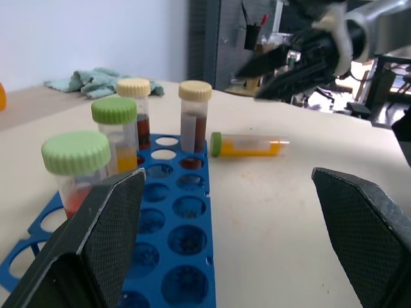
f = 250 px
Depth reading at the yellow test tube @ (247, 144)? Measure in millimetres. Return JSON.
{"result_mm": 363}
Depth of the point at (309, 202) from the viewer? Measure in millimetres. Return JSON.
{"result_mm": 289}
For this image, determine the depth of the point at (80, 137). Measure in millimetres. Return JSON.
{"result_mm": 143}
